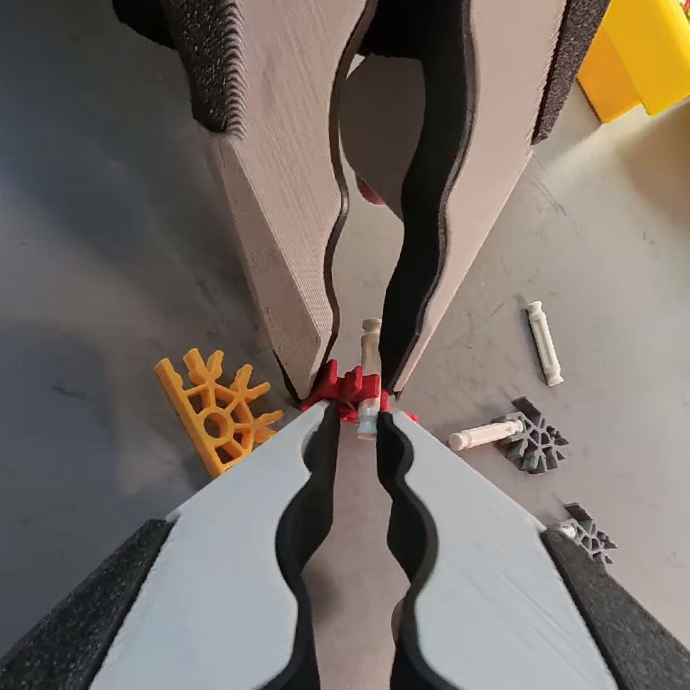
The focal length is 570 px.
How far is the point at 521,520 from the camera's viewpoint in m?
0.092

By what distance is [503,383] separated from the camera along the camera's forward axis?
21.4cm

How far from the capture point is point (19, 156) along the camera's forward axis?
0.141m

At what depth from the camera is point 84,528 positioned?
11.6cm

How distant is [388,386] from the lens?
156mm

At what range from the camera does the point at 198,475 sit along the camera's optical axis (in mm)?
135

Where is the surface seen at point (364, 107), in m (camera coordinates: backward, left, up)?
(-0.167, -0.005, 0.058)

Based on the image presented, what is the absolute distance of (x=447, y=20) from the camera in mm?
122

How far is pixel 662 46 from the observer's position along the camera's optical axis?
282mm

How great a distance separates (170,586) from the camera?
7.8 centimetres
